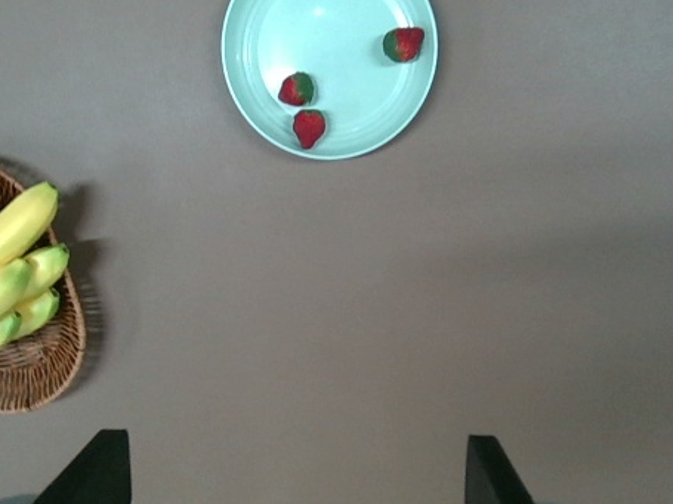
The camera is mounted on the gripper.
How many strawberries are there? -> Three strawberries
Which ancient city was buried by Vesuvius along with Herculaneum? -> Pompeii
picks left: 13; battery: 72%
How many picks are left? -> There are 13 picks left.
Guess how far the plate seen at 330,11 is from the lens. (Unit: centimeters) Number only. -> 53.5
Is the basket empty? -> No, there are bananas in the basket.
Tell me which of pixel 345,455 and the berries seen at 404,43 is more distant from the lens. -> pixel 345,455
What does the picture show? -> A grey surface with a turquoise plate of strawberries and a wicker basket of bananas, with two dark gripper fingers at the bottom edge.
